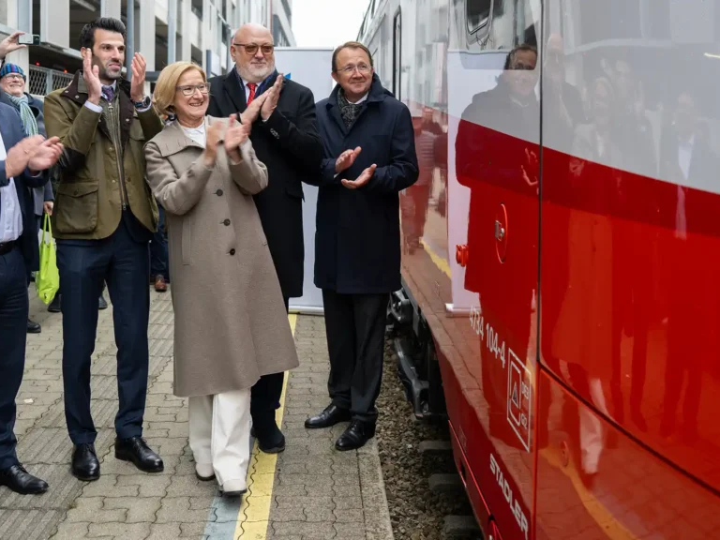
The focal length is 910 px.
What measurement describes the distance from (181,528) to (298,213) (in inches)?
59.9

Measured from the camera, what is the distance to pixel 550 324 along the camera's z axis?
209 centimetres

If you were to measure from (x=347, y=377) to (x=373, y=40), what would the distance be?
499 cm

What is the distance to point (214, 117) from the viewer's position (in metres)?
3.93

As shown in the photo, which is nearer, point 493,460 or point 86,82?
point 493,460

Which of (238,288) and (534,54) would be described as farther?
(238,288)

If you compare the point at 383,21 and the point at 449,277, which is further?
the point at 383,21

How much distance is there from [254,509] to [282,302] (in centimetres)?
88

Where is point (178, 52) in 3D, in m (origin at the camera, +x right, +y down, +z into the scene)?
(-6.51, -7.78, 32.54)

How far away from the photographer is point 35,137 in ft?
11.4

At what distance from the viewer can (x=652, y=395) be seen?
166 centimetres

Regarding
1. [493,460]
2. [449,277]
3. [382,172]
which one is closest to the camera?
[493,460]

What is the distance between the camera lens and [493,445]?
2.71 metres

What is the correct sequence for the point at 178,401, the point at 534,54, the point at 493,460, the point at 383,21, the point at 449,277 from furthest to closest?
1. the point at 383,21
2. the point at 178,401
3. the point at 449,277
4. the point at 493,460
5. the point at 534,54

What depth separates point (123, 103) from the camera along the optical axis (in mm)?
3996

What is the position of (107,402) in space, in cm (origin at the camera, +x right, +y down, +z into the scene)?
(-147, 77, 526)

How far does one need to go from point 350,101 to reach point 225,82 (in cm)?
62

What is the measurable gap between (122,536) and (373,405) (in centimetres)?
151

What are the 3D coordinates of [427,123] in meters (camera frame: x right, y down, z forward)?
(0.33, -0.73, 4.49)

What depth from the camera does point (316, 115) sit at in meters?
4.30

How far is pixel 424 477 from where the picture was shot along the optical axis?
4529 millimetres

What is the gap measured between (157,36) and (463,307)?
3228 centimetres

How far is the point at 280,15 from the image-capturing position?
235 ft
